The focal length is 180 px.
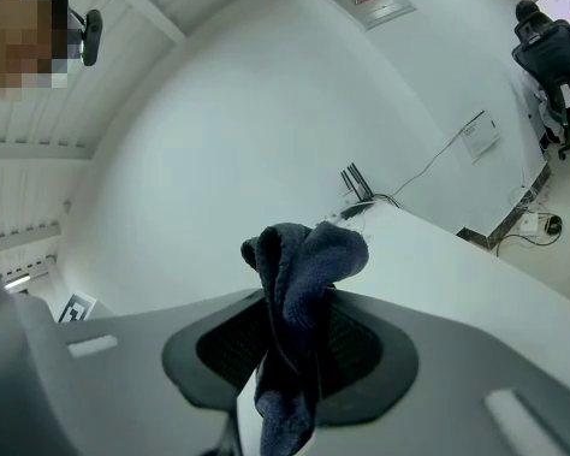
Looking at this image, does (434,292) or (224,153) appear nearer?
(434,292)

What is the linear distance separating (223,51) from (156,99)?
709 mm

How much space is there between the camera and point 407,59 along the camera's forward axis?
613 millimetres

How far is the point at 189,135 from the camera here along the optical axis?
3.871 feet

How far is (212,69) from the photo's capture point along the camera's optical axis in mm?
1006

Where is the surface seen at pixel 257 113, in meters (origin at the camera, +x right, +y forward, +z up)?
(-0.191, 1.058, 0.758)

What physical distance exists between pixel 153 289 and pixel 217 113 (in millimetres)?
1822

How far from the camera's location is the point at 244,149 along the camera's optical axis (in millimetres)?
1141

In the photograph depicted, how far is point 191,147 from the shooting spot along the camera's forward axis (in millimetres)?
1202

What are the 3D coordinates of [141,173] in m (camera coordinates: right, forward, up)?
(-1.307, 1.357, 0.442)

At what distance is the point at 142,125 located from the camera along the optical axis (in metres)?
1.23

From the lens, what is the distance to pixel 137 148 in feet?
4.27

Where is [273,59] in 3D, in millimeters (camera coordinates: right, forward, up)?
(-95, 927, 1146)

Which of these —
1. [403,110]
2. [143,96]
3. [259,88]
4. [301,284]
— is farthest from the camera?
[143,96]

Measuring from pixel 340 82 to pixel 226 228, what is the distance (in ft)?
4.23

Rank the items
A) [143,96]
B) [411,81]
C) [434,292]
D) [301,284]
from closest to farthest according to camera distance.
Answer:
[301,284], [434,292], [411,81], [143,96]

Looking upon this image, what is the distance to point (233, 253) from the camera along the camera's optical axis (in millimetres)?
1366

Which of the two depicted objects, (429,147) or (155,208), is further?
(155,208)

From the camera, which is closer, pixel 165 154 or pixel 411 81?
pixel 411 81

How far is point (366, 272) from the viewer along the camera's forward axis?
1.480ft

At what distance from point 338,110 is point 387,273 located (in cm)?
103.0

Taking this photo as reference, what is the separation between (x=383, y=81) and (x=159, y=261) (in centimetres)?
228.7

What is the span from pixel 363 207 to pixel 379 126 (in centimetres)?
57.9
